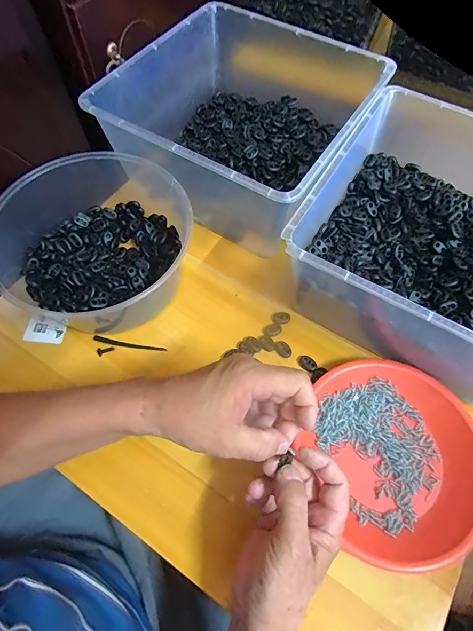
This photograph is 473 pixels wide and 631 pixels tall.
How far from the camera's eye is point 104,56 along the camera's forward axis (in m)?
0.543

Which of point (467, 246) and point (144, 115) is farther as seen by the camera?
point (144, 115)

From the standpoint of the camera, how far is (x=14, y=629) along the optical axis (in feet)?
0.849

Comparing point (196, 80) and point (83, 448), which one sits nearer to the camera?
point (83, 448)

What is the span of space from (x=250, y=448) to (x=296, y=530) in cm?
6.7

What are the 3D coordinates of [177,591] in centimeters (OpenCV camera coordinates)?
(-6.5, 30.4, 39.8)

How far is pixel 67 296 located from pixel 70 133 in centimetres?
39.6

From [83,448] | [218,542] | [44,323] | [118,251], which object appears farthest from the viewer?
[118,251]

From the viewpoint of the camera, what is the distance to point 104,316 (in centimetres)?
44.8

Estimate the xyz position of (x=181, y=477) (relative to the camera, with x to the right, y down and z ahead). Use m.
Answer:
(-0.059, 0.174, 0.387)

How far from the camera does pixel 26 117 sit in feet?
1.838

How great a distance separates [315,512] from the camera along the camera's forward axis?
30.3cm

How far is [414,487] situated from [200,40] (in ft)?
2.172

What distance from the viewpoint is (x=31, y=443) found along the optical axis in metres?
0.291

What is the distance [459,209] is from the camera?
46.7 centimetres

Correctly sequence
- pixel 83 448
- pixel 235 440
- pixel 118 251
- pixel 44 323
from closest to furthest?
pixel 235 440 → pixel 83 448 → pixel 44 323 → pixel 118 251

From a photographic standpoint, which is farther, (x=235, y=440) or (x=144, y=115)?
(x=144, y=115)

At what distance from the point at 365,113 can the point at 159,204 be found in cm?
31.0

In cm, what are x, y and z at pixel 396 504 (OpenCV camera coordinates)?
(16.2, 19.1, 36.5)

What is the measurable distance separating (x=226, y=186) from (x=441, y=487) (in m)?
0.439

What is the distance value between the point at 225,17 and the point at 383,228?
40.7cm

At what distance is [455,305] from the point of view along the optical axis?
1.376ft

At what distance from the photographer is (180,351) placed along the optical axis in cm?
44.2
